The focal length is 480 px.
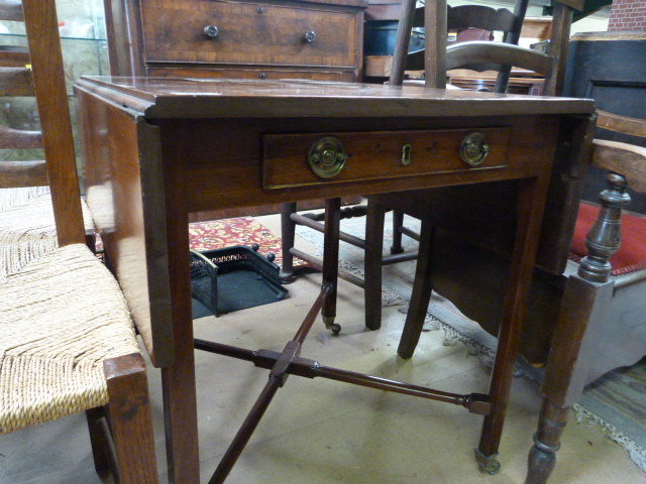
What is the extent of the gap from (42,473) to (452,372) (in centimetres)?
106

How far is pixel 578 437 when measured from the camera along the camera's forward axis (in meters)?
1.18

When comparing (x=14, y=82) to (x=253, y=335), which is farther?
(x=253, y=335)

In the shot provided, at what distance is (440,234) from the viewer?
128 centimetres

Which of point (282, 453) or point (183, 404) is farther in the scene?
point (282, 453)

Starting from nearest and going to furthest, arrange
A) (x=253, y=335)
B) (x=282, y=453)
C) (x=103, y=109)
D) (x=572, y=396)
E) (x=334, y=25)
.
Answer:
(x=103, y=109)
(x=572, y=396)
(x=282, y=453)
(x=253, y=335)
(x=334, y=25)

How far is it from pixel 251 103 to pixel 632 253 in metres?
0.87

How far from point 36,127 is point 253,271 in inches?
57.9

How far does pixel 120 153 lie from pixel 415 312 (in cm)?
98

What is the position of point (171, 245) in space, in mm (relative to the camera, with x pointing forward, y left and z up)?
(558, 177, -4)

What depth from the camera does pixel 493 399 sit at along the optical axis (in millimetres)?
1025

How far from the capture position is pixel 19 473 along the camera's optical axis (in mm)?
1007

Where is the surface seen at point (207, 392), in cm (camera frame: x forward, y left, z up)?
(129, 31, -41)

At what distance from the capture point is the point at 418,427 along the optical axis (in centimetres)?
120

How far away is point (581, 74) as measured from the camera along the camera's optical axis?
1.95m

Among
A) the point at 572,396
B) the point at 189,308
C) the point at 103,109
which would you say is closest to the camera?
the point at 189,308

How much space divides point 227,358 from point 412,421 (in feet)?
1.90

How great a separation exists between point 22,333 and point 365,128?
52cm

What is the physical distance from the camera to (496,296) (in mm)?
1143

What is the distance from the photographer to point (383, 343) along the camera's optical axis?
1.56 m

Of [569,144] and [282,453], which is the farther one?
[282,453]

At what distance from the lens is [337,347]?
154 cm

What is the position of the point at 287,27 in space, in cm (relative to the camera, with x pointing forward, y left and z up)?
(222, 17, 99)
